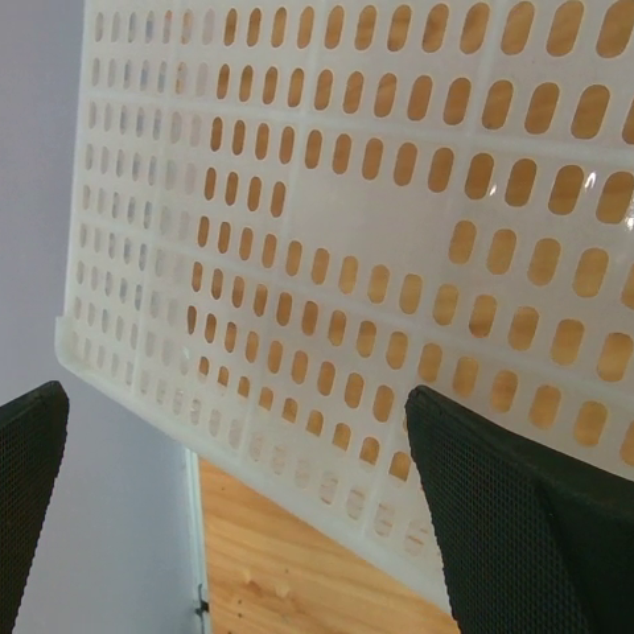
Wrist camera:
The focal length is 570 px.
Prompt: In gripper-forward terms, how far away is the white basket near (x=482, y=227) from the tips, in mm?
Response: 31 millimeters.

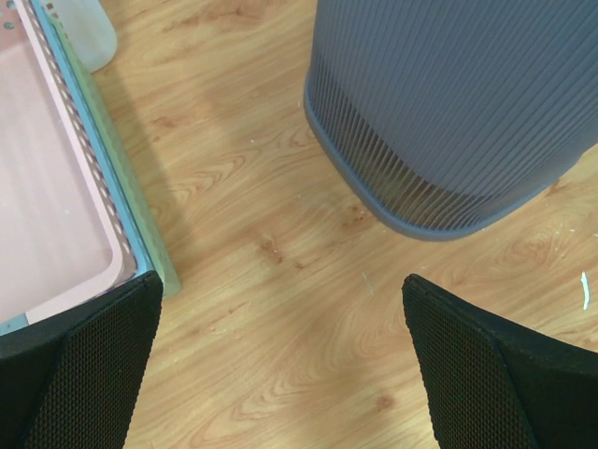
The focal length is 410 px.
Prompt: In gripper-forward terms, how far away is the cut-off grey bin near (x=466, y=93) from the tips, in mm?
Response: 117 millimeters.

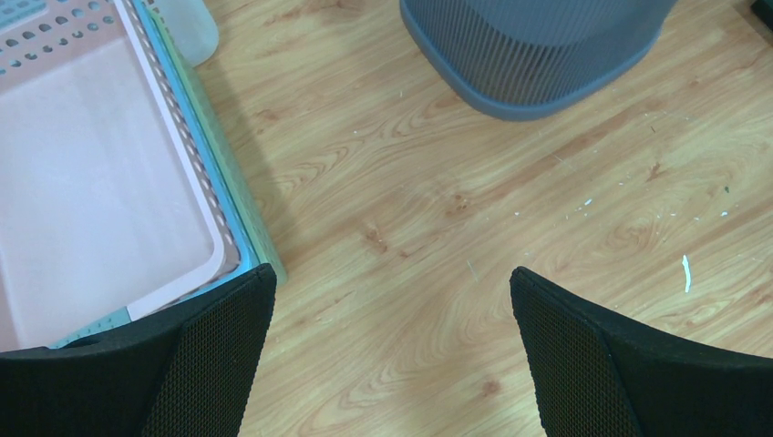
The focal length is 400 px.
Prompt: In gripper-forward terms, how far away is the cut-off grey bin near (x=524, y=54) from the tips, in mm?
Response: 227 millimeters.

